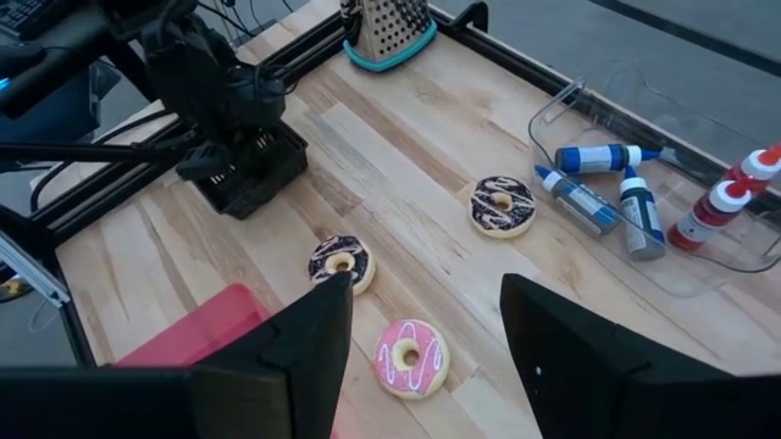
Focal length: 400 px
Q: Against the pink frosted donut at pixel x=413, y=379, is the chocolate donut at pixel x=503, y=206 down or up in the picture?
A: up
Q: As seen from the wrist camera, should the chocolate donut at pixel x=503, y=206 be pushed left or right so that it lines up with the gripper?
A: left
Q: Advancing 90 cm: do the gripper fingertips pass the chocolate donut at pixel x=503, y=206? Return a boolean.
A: True
